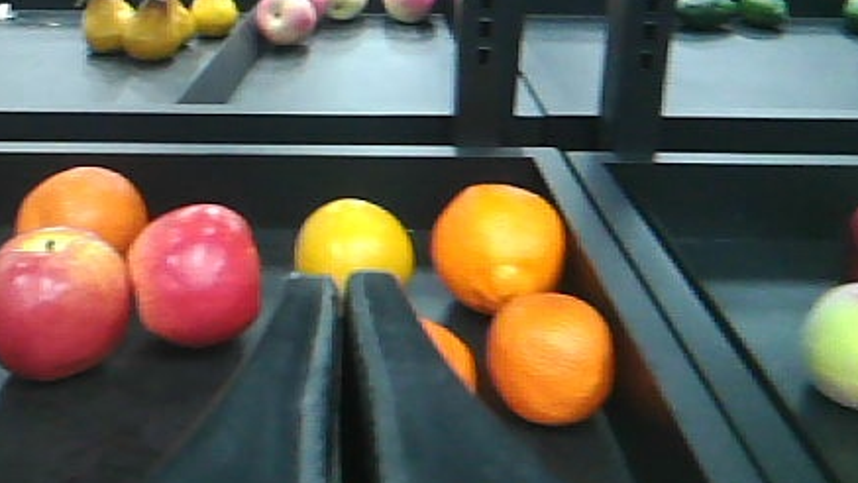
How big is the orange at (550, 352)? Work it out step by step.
Physical span ≈ 7.3 cm
Opposite edges: (550, 293), (550, 423)
Span in pixels = 423 - 293 = 130 px
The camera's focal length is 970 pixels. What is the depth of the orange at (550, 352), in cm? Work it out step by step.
Depth = focal length × physical span / span in pixels = 970 × 7.3 / 130 = 54.5 cm
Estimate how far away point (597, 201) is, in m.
0.731
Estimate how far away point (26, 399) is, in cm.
59.4
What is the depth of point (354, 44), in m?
1.402
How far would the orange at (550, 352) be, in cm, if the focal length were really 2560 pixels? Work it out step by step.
Depth = focal length × physical span / span in pixels = 2560 × 7.3 / 130 = 143.8 cm
